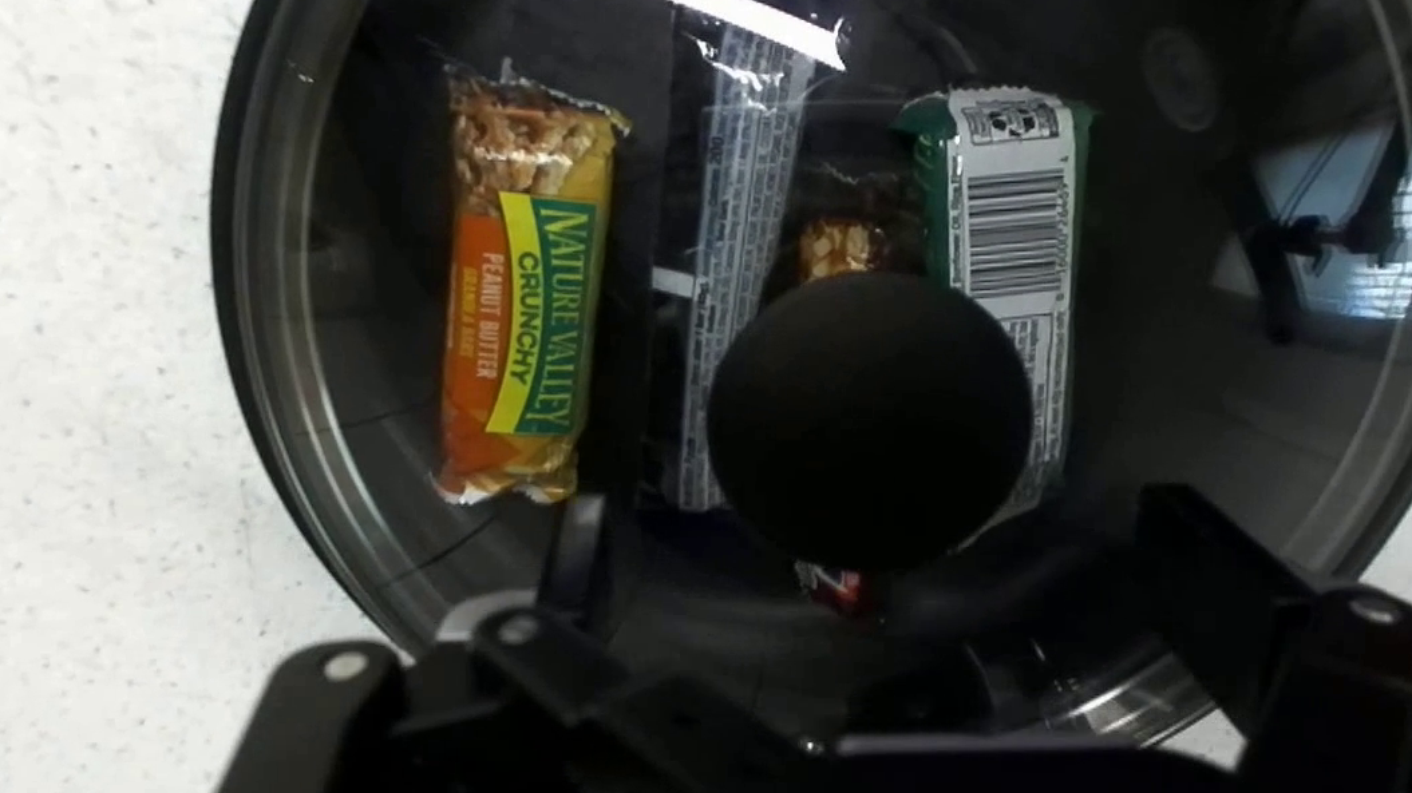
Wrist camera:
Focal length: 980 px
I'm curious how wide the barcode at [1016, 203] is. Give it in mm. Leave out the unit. 26
